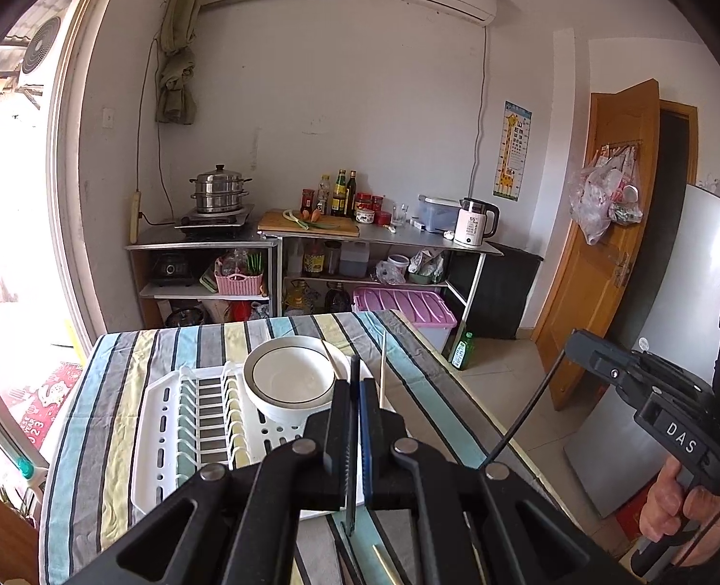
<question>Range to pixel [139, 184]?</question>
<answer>It's roughly 104.9 centimetres from the lens.</answer>
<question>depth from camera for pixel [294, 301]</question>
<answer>Roughly 158.9 centimetres from the viewpoint.</answer>
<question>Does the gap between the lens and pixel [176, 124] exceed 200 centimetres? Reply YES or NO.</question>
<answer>NO.</answer>
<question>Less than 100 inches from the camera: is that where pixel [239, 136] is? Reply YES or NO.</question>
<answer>YES.</answer>
